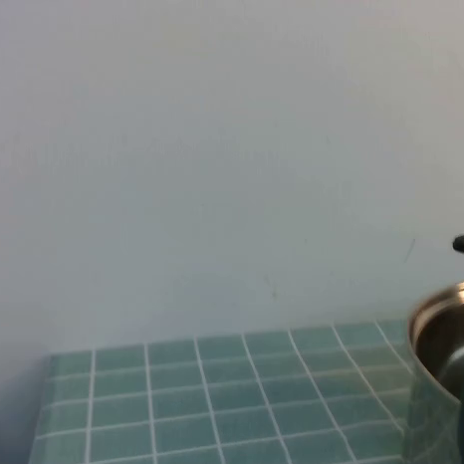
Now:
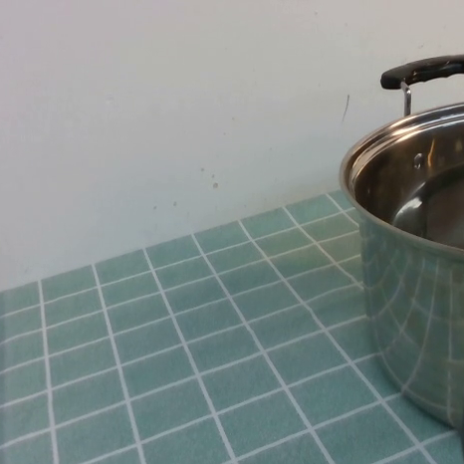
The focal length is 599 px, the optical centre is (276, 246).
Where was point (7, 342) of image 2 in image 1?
[55, 403]
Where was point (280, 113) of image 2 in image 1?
[348, 240]
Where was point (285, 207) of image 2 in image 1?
[334, 327]
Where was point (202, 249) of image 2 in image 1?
[249, 351]
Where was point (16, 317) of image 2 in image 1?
[67, 379]
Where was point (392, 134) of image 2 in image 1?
[459, 296]
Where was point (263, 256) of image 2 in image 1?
[306, 371]
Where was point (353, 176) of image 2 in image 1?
[417, 330]
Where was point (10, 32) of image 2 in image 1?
[134, 129]
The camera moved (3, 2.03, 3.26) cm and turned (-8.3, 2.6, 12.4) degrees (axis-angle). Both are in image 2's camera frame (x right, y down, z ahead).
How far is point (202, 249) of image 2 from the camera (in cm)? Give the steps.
Match in image 1: (249, 351)
Lens distortion: small
Without the rotation = (249, 351) rotated by (8.3, -2.6, -12.4) degrees = (236, 270)
Parallax in x = 236 - 202 = 34 px
Pixels from centre = 236 - 276 = -40 px
Depth = (focal length · move right - pixels from centre · move ahead) / parallax = (599 · 3 - (-40) · 3.26) / 34 = (1797 - (-130.4)) / 34 = 1927.4 / 34 = 56.7 cm
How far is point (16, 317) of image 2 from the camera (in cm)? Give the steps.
Match in image 1: (67, 379)
Lens distortion: small
Without the rotation = (67, 379) rotated by (8.3, -2.6, -12.4) degrees = (66, 336)
Parallax in x = 66 - 16 = 50 px
Pixels from centre = 66 - 276 = -210 px
Depth = (focal length · move right - pixels from centre · move ahead) / parallax = (599 · 3 - (-210) · 3.26) / 50 = (1797 - (-684.6)) / 50 = 2481.6 / 50 = 49.6 cm
